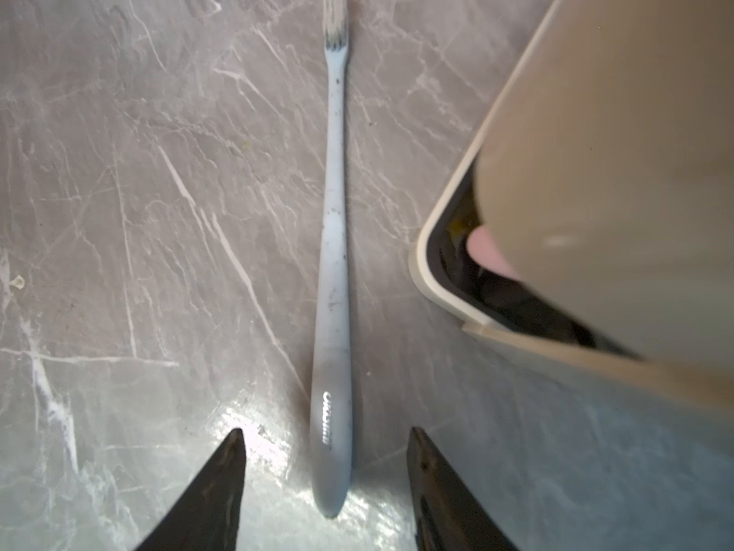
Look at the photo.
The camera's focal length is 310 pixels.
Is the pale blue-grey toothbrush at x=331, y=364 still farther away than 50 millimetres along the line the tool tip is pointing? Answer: No
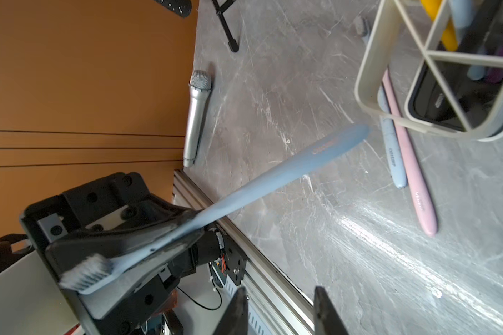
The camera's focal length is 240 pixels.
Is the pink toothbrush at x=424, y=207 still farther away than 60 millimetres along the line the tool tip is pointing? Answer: Yes
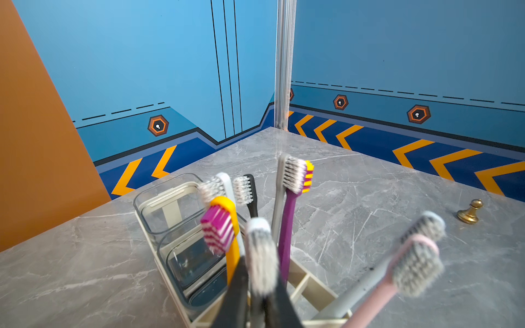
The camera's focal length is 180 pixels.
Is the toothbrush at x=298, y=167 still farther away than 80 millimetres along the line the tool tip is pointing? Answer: No
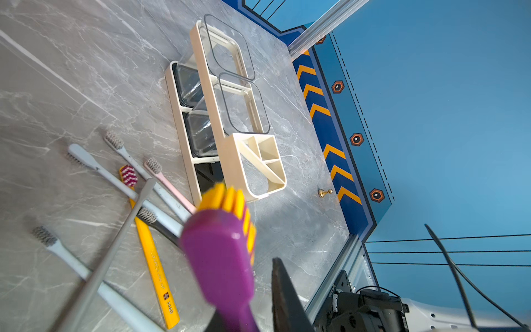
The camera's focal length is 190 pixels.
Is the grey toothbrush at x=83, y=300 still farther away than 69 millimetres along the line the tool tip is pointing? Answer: No
